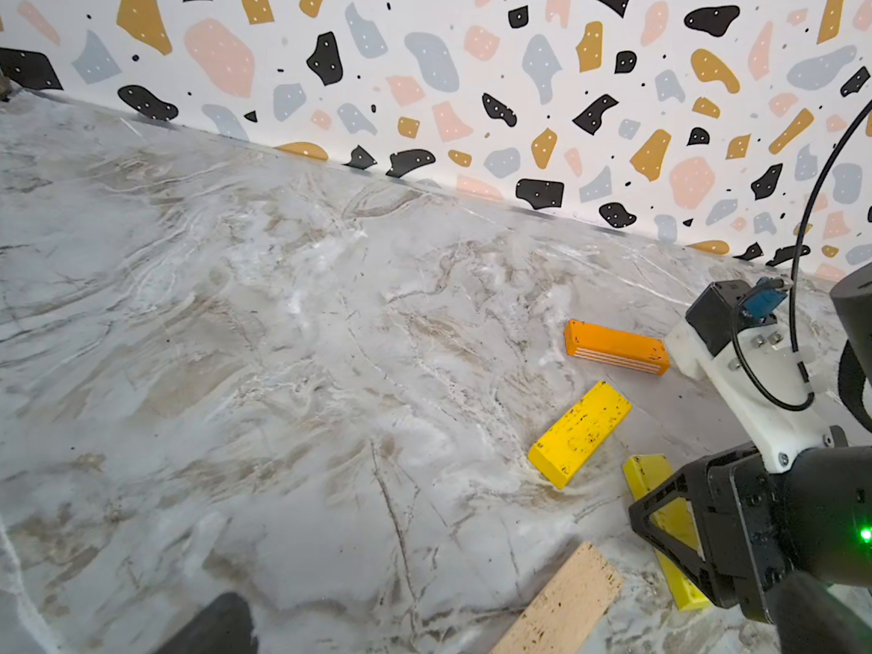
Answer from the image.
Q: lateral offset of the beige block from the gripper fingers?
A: From here, 0.027 m right.
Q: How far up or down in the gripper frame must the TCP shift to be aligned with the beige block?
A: Looks like 0.148 m down.
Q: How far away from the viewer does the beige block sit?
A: Roughly 0.250 m.
